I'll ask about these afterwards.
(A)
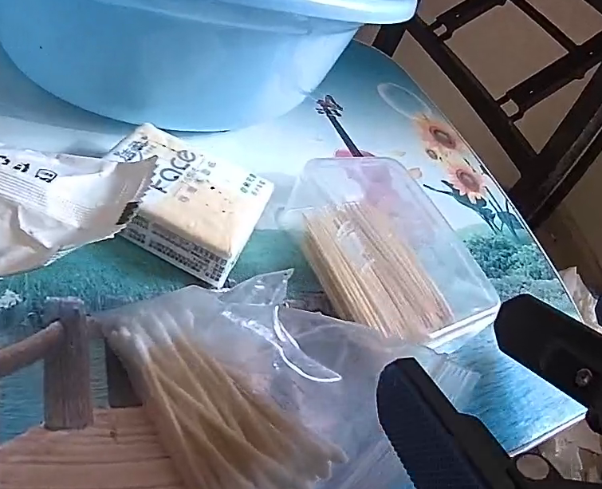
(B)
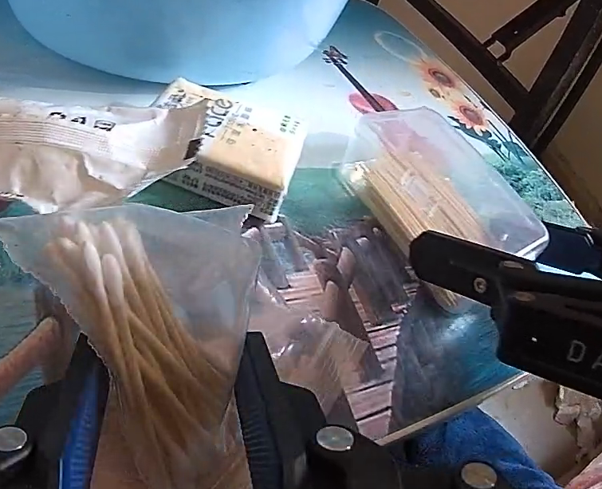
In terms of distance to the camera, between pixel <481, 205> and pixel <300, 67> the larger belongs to pixel <300, 67>.
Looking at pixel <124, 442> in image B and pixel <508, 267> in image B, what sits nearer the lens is pixel <124, 442> in image B.
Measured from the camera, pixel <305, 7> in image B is 20 centimetres away.
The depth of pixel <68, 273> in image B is 11 centimetres.
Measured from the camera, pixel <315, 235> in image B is 19 centimetres away.
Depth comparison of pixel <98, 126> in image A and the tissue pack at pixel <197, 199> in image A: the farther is pixel <98, 126> in image A.
